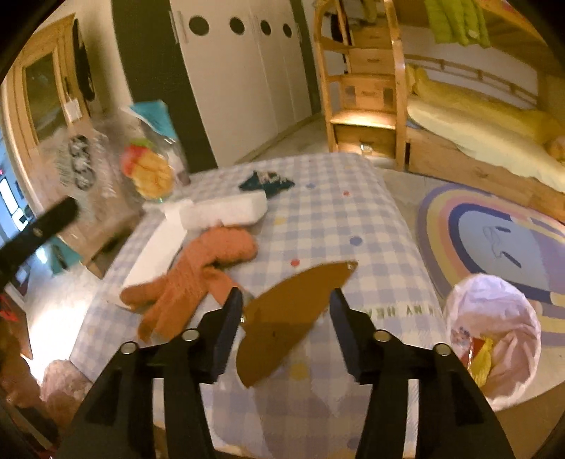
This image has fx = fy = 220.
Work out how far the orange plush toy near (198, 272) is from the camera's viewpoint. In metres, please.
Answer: Roughly 0.206 m.
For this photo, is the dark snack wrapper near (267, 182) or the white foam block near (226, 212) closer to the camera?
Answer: The white foam block is the nearer one.
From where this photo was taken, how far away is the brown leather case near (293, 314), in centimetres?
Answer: Somewhere near 16.9 cm.
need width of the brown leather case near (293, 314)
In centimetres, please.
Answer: Around 5.0 cm, I'd say.
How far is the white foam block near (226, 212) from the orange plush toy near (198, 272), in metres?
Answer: 0.079 m
